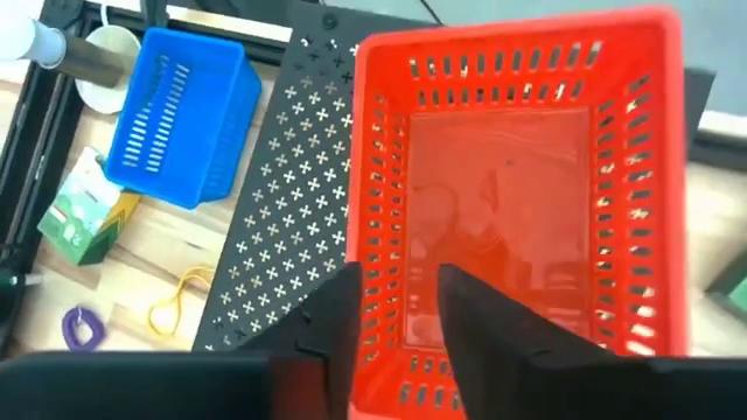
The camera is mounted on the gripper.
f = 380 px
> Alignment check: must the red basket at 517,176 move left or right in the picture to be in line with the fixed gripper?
left
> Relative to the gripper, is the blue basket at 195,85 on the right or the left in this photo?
left
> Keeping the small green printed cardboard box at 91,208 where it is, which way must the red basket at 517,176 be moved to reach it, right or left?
left
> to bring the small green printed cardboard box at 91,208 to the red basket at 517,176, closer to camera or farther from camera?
closer
